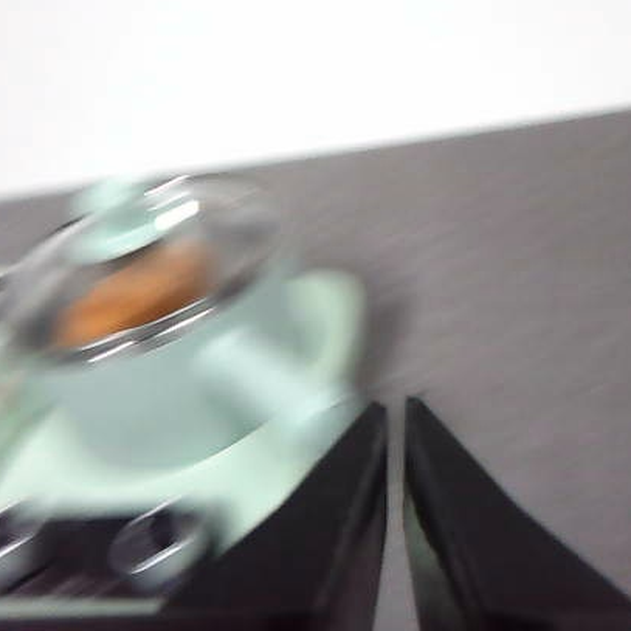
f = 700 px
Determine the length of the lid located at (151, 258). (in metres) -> 0.148 metres
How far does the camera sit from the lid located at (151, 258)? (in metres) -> 0.382 metres
